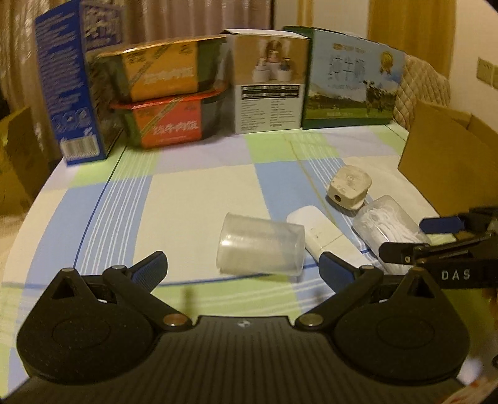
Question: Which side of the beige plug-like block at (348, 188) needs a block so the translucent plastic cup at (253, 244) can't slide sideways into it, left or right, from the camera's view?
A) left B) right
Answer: A

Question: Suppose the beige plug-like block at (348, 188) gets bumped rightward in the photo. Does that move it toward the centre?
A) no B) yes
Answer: A

